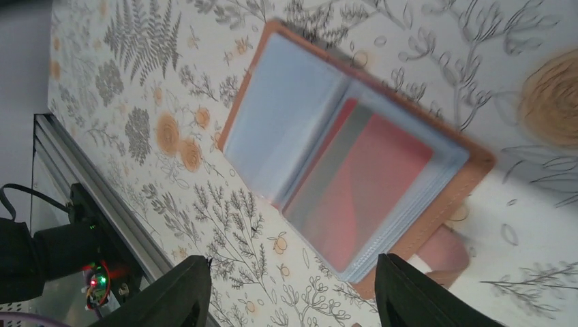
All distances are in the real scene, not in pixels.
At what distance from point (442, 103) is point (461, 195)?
4.6cm

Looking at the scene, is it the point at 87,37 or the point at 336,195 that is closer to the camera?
the point at 336,195

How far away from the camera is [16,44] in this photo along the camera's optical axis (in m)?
0.463

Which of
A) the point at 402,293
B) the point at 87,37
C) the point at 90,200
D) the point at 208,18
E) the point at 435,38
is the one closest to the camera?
the point at 402,293

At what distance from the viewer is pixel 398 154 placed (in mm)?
147

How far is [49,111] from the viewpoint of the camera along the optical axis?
1.775 feet

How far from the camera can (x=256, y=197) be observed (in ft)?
0.732

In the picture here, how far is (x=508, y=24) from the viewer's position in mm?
124

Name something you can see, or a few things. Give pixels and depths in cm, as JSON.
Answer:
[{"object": "red credit card", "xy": [371, 180], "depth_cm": 15.5}]

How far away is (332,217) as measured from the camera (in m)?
0.169

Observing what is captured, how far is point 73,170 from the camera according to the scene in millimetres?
444

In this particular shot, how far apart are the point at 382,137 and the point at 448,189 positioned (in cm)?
4.0

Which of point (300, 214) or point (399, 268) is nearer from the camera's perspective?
point (399, 268)

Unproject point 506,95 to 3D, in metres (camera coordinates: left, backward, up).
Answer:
(-0.094, -0.126, 0.031)

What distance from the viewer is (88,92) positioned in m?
0.390

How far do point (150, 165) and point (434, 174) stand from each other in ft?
0.905

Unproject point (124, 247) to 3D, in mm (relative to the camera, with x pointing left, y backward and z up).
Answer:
(203, -355, -100)

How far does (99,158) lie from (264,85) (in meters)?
0.314
